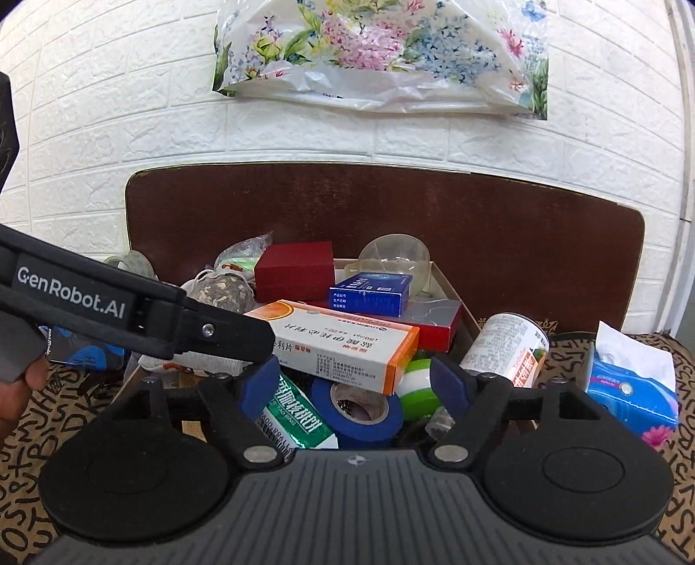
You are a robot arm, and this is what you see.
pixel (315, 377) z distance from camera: 19 cm
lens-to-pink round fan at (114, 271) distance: not in this picture
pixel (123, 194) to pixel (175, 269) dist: 16 cm
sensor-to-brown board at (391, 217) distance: 41 cm
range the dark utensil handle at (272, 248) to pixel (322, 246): not in this picture
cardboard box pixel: (448, 290)
